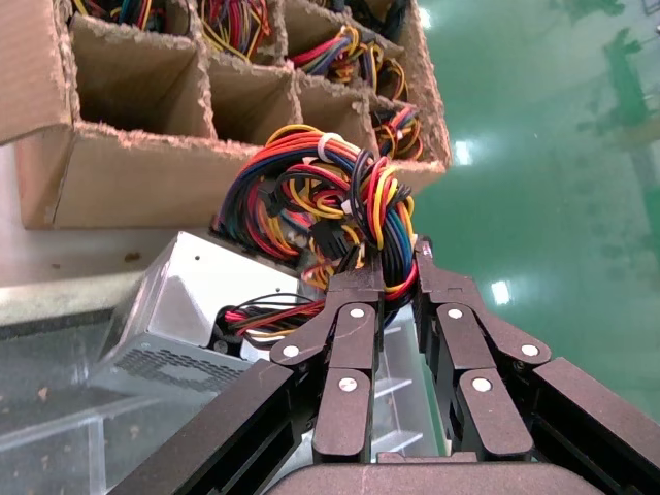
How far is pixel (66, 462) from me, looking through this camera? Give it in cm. 39.7 centimetres
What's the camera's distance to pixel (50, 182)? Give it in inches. 13.1 inches
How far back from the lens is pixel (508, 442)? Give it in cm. 7.2 centimetres
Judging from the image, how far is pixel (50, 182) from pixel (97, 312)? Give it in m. 0.115 metres
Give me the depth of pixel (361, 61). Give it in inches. 19.2 inches
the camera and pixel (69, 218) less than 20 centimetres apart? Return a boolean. false
